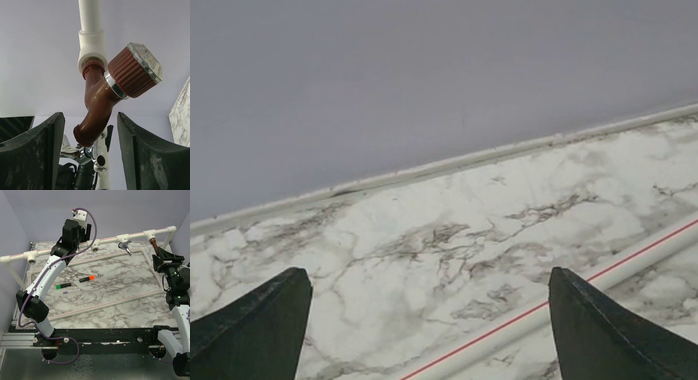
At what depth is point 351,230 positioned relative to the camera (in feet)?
1.890

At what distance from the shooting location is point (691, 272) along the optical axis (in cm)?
49.9

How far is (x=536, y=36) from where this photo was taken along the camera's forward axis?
1.576 feet

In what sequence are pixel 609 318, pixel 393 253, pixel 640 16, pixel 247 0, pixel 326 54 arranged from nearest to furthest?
pixel 609 318, pixel 247 0, pixel 326 54, pixel 640 16, pixel 393 253

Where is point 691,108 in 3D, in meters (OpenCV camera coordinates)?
(0.291, -0.095, 0.602)

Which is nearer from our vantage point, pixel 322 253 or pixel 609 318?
pixel 609 318

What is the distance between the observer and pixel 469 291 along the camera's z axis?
519 millimetres

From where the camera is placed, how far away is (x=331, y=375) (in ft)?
1.618

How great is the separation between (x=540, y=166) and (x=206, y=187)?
1.223 ft

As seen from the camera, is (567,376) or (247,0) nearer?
(567,376)

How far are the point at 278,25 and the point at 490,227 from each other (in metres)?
0.285

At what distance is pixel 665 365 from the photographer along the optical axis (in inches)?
3.02

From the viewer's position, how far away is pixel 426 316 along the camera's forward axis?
51.2cm

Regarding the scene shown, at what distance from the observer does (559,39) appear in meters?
0.491

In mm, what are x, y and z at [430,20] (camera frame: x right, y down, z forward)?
(-11, -143, 441)

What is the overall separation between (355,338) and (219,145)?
23.6cm

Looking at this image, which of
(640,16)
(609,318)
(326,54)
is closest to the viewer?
(609,318)

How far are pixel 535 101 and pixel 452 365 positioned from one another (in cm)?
28.8

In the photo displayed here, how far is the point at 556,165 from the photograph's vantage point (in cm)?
58.4

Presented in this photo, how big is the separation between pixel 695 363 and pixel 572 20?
44.2 cm

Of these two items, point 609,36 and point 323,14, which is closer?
point 323,14

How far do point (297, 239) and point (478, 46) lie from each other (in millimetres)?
290

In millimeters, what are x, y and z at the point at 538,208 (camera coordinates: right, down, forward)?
(102, 20, 559)
